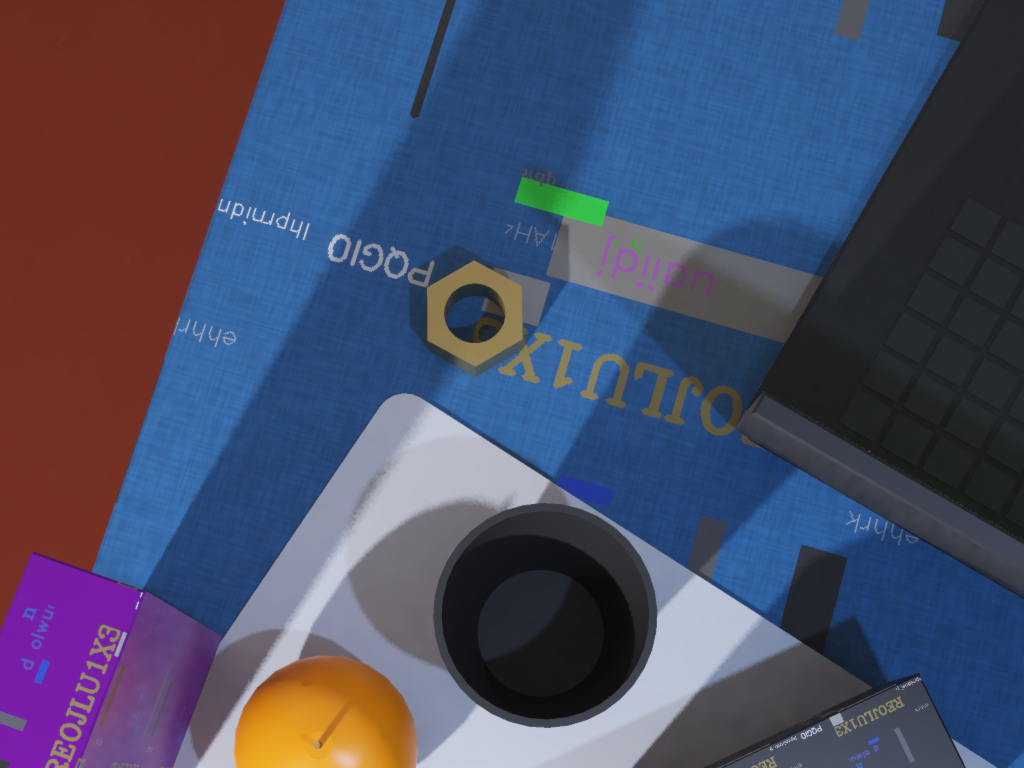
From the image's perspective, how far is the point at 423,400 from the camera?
811mm

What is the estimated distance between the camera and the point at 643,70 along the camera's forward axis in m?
0.843

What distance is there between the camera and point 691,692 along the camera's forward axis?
0.787 m

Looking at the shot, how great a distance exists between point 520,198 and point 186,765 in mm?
270

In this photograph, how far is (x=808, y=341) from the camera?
806mm

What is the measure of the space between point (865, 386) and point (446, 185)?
0.194 metres

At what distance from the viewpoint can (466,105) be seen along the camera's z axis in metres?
0.839

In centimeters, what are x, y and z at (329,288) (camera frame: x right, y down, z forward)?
(-7.6, -4.0, 82.2)

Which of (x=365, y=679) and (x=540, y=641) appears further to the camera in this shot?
(x=540, y=641)

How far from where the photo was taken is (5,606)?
5.163 ft

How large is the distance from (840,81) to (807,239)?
2.84 inches

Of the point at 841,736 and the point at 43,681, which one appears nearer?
the point at 43,681

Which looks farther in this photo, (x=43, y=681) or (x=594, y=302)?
(x=594, y=302)

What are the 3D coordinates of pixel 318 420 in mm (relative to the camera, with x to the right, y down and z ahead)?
(-80, 15, 810)

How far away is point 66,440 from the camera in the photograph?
160.2 centimetres

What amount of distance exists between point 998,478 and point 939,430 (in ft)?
0.099

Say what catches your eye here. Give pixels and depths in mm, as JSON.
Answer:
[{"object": "cup", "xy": [545, 615], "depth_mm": 789}]

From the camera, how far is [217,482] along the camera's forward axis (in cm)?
80.5
